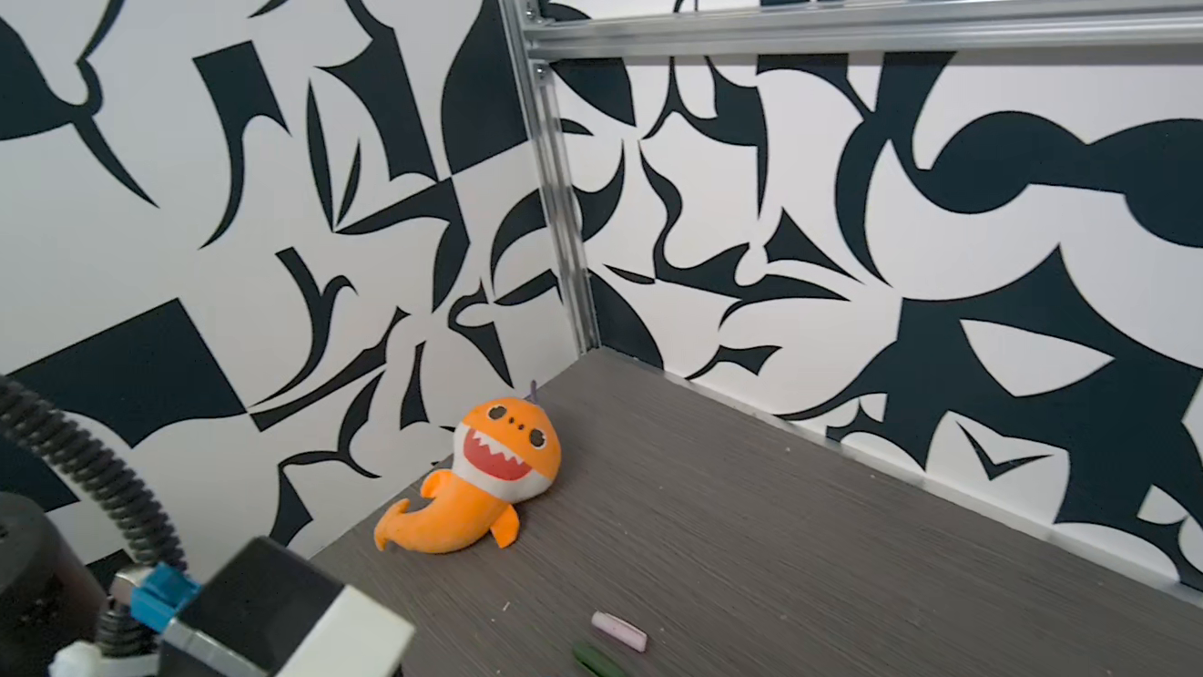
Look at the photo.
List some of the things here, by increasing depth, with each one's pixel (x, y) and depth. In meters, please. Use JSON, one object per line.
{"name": "blue pen cap", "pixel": [166, 590], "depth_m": 0.145}
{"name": "orange shark plush toy", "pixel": [507, 451], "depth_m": 0.674}

